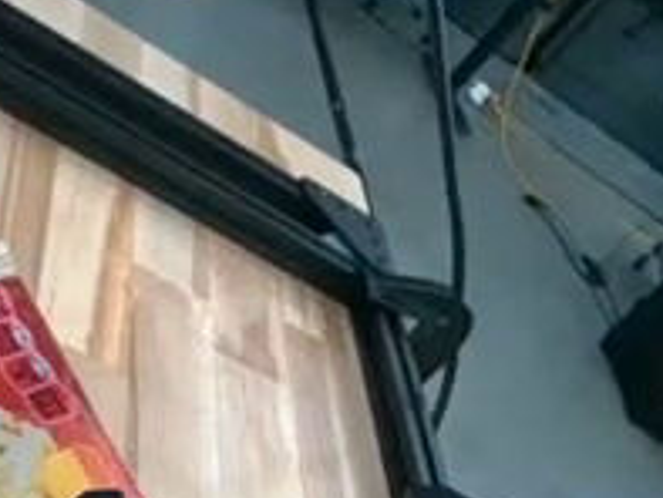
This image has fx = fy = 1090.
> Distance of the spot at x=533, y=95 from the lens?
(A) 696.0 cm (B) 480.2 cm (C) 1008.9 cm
B
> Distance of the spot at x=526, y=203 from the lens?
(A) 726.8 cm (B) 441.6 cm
B
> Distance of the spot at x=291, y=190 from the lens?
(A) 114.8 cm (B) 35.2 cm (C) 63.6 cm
C
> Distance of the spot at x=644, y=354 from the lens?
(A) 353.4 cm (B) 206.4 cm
A
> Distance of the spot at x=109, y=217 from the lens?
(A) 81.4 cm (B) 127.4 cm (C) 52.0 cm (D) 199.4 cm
C
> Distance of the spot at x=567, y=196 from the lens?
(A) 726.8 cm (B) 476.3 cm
B
